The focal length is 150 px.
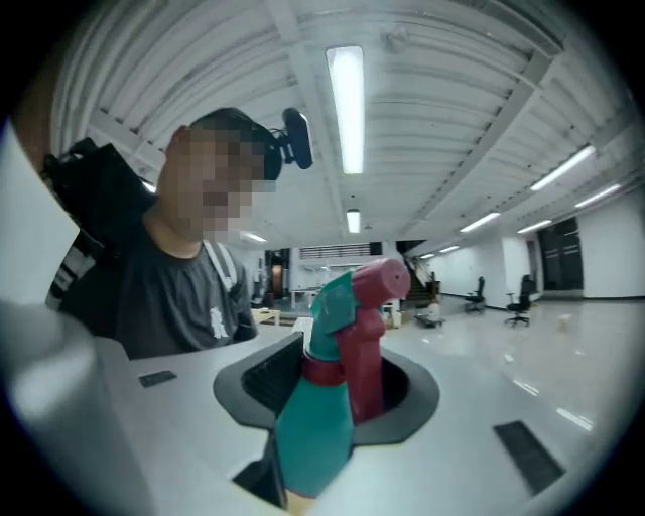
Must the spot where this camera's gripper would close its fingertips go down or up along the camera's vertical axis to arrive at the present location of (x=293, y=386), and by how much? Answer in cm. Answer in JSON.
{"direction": "down", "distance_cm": 3.0}

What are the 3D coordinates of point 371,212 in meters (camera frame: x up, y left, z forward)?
(1.051, -1.008, 3.293)

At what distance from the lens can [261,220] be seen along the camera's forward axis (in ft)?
11.194

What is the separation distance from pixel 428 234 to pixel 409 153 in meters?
3.490

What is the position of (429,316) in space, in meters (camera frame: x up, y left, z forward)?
(-1.557, -2.737, 3.456)

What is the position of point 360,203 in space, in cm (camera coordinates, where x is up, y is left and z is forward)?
(110.6, -66.6, 289.6)

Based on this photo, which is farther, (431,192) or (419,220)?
(419,220)

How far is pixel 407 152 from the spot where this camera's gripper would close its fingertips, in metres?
2.251

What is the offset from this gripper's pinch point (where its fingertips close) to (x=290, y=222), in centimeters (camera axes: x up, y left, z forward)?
(96.1, 89.5, 358.4)

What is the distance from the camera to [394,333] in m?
3.461

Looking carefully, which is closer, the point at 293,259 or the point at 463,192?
the point at 463,192

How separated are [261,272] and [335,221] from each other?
3.803 m

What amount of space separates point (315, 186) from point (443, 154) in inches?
75.86

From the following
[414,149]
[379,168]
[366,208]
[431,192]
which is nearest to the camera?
[414,149]

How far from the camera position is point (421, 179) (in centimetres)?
206.2

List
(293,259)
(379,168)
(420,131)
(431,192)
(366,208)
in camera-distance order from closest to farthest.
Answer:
(420,131), (379,168), (431,192), (366,208), (293,259)

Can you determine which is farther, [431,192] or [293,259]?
[293,259]

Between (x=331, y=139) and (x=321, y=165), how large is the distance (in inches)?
18.34

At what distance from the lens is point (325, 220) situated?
11.939ft

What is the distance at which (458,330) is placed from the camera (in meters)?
2.760

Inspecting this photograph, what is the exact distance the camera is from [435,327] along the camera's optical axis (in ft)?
10.799

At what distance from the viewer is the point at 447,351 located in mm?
2072

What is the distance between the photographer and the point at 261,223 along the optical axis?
362.4cm

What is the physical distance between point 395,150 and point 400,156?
143 mm

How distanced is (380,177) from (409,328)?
3.741 metres

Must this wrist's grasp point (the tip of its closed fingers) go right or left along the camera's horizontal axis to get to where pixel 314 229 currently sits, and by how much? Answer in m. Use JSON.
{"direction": "left", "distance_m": 0.329}

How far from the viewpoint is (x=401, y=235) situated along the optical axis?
443.3 cm
